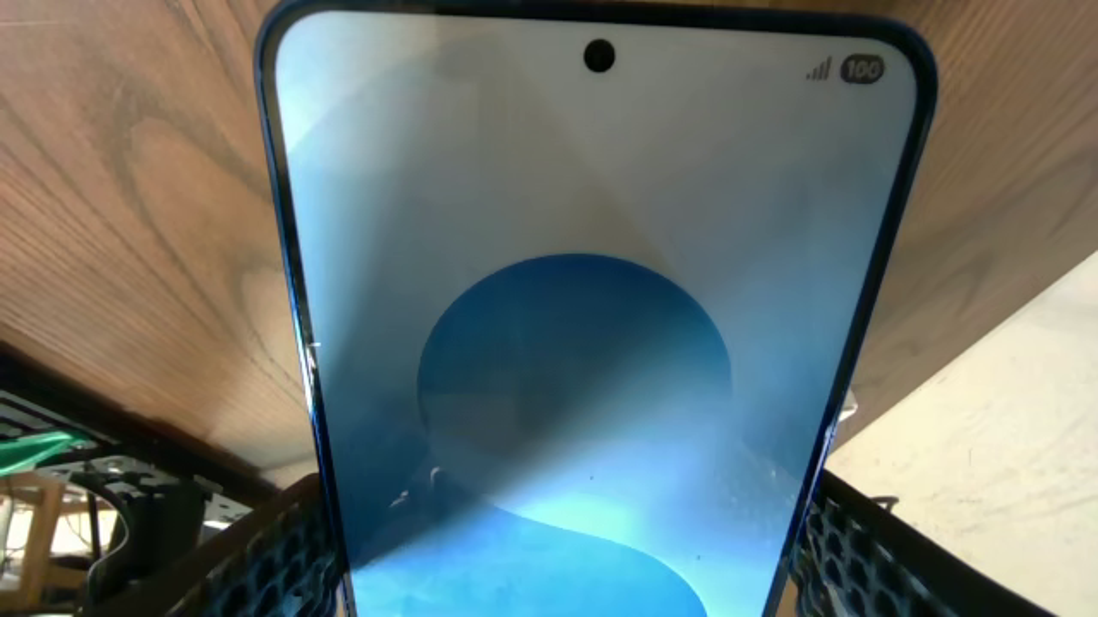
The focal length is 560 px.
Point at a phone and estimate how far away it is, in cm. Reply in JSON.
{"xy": [592, 182], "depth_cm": 6.6}
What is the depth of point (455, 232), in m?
0.069
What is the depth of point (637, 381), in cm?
7.6
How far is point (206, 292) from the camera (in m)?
0.297
